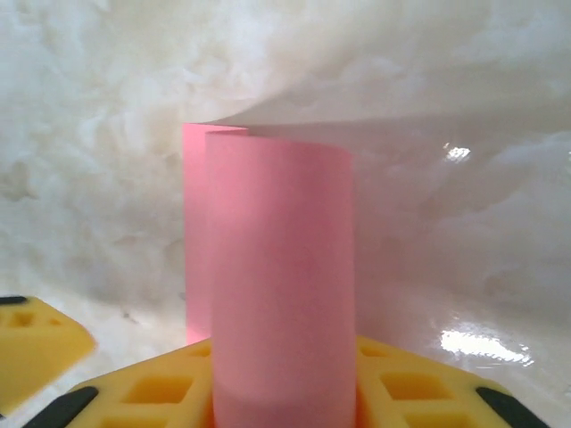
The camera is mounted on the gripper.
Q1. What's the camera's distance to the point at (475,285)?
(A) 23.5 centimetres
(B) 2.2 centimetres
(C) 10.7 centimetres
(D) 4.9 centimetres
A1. (C)

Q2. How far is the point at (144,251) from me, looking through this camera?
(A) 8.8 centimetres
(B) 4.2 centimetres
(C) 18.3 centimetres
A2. (C)

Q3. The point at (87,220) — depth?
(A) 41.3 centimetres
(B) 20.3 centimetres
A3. (B)

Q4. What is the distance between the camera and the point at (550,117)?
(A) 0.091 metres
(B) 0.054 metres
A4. (A)

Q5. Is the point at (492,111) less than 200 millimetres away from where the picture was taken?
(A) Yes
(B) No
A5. (A)

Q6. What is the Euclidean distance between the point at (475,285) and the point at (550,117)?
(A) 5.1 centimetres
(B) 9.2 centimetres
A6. (A)

